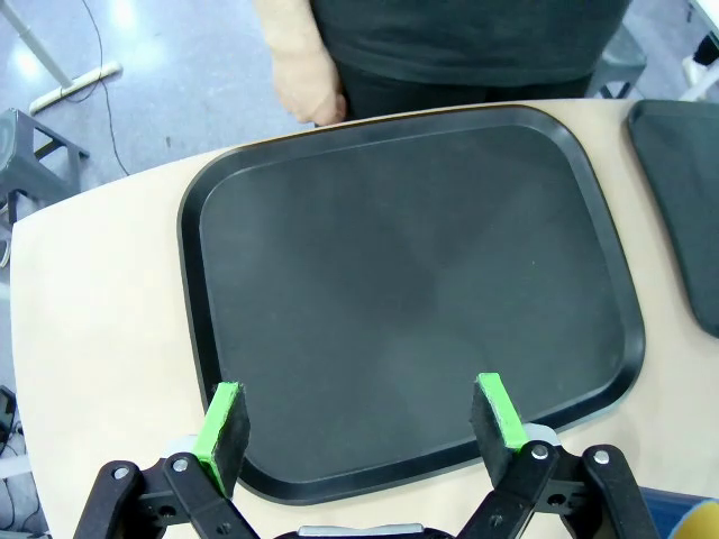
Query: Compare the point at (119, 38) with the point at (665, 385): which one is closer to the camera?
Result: The point at (665, 385) sits closer.
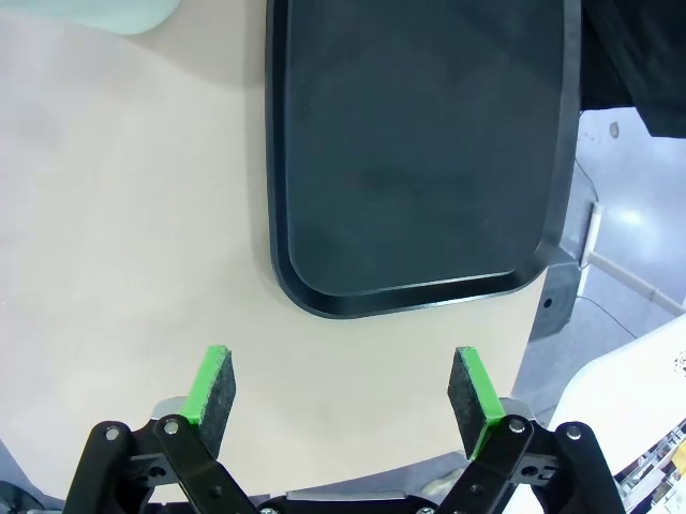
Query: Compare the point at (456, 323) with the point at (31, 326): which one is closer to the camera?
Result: The point at (31, 326) sits closer.
